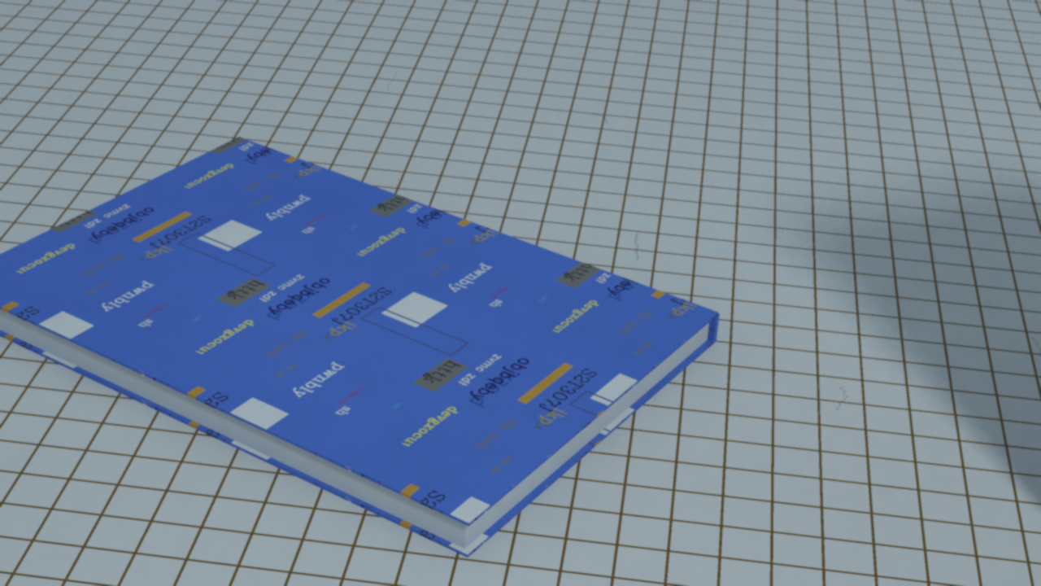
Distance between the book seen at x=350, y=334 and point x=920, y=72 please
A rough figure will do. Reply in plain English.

Around 0.33 m.

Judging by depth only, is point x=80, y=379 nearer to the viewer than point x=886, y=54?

yes

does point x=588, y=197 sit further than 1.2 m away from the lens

no

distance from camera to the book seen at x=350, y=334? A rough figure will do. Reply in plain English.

It's 0.52 m away.

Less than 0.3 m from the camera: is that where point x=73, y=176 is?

no

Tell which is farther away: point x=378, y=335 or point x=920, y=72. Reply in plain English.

Point x=920, y=72 is the farther one.

